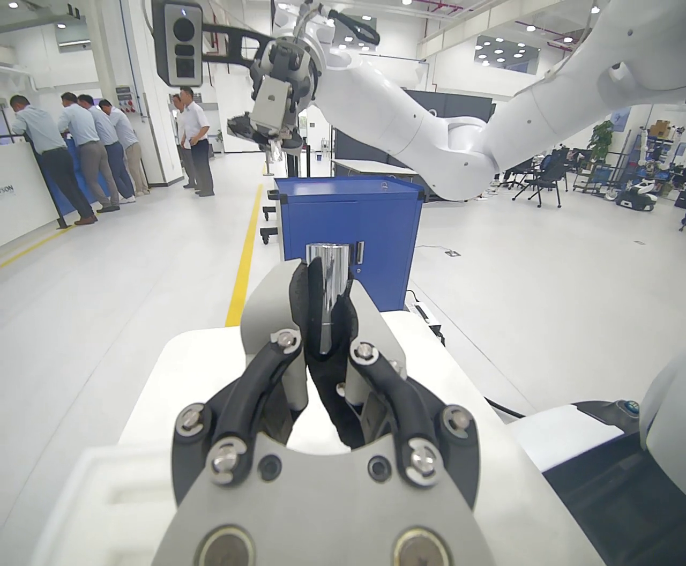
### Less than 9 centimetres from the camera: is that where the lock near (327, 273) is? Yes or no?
No

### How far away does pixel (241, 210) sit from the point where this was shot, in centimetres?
384.2 centimetres

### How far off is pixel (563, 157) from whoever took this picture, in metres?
4.166 metres

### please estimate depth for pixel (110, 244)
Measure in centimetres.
272.9 centimetres

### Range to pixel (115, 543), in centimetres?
24.1 centimetres

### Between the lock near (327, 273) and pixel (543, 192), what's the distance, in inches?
259.7 inches

